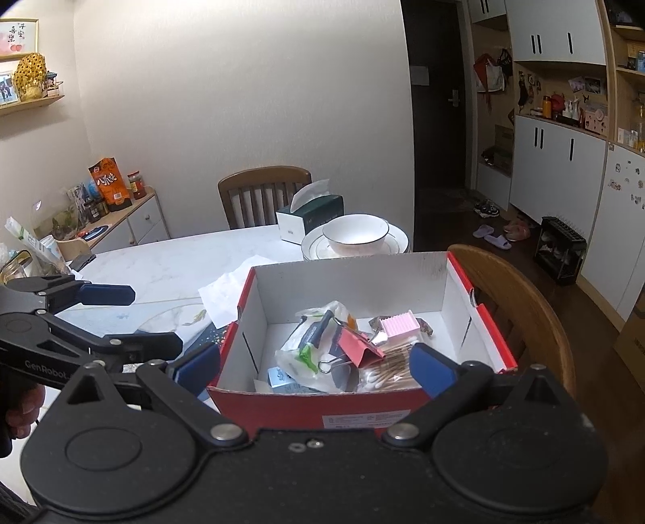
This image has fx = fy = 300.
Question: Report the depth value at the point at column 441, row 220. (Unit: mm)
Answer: 2394 millimeters, roughly.

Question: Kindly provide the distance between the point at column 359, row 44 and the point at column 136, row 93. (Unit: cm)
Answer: Estimated: 107.1 centimeters.

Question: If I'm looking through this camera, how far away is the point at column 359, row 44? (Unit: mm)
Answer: Roughly 1016 millimeters.

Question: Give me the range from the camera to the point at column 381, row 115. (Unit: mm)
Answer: I'd estimate 1204 millimeters.

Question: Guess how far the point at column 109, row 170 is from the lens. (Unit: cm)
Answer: About 106.6 centimeters from the camera.

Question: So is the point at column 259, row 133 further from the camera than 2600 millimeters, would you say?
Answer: no

